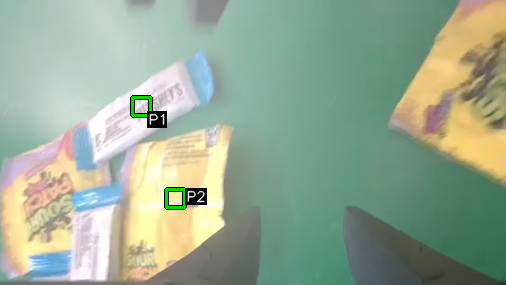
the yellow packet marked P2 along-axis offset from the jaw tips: 30 millimeters
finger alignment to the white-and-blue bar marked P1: Left: 85 millimeters / up: 31 millimeters
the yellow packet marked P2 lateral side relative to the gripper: Left
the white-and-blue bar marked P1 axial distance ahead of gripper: 68 millimeters
